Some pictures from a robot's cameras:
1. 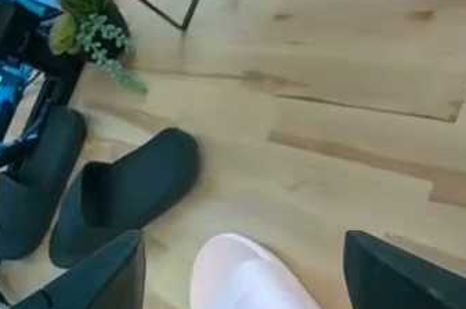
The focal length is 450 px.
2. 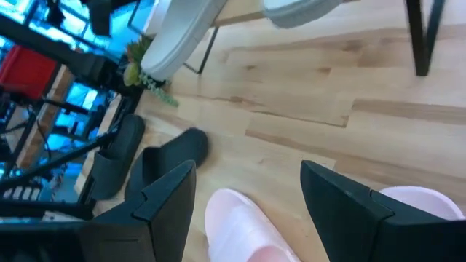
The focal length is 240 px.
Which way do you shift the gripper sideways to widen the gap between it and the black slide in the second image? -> right
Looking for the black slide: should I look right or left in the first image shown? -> left
